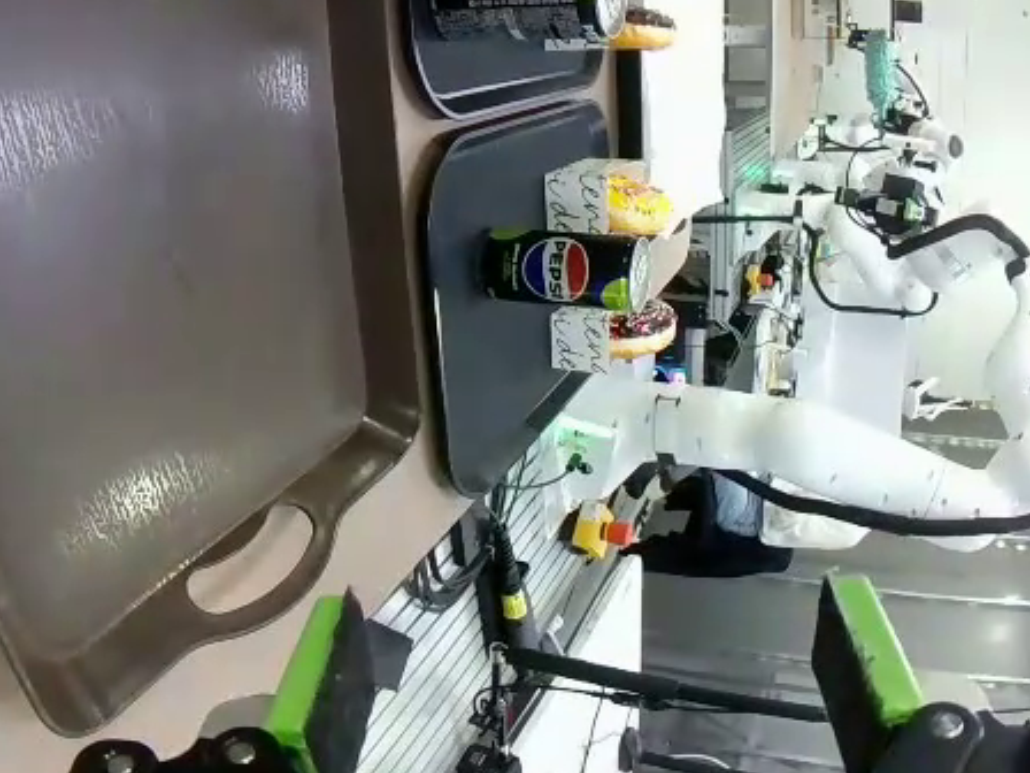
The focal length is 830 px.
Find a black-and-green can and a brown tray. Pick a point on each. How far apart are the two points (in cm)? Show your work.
Black-and-green can: at (529, 265), depth: about 56.9 cm
Brown tray: at (132, 224), depth: about 29.8 cm
Difference across the image: about 14.7 cm
Depth difference = 56.9 - 29.8 = 27.1 cm
Straight-line distance = sqrt(difference across the image^2 + depth difference^2) = sqrt(14.7^2 + 27.1^2) = 30.8 cm
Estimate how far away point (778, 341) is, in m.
2.845
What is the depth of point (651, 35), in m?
0.674
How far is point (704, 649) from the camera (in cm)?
338.9
